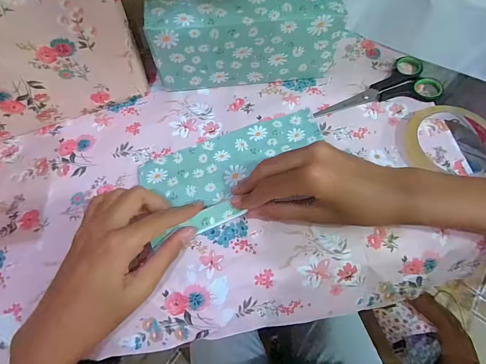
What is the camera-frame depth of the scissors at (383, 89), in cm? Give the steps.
Edge pixels: (314, 113), (441, 96)
True span across the view ≈ 14.4 cm
Span in pixels = √((441 − 314)² + (113 − 96)²) = 128 px
Focal length ≈ 310 px
Depth = focal length × true span ÷ span in pixels = 310 × 14.4 ÷ 128 = 34.9 cm
